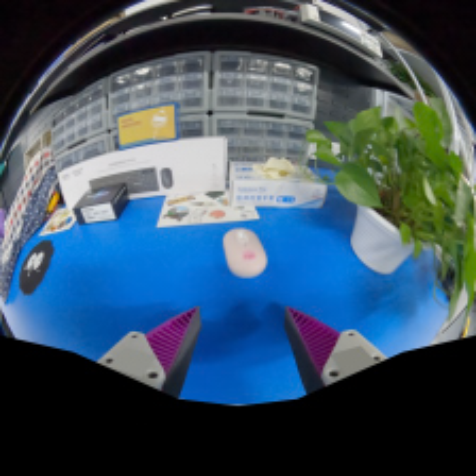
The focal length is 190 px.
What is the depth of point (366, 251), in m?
0.277
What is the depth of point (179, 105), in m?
0.356
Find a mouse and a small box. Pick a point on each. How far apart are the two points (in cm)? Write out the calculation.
Mouse: at (245, 256), depth ≈ 25.7 cm
Small box: at (300, 190), depth ≈ 39.3 cm
Difference across the image ≈ 18.5 cm
Depth difference = 39.3 - 25.7 = 13.6 cm
Straight-line distance = √(difference across the image² + depth difference²) = √(18.5² + 13.6²) = 23.0 cm
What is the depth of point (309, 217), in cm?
39.8
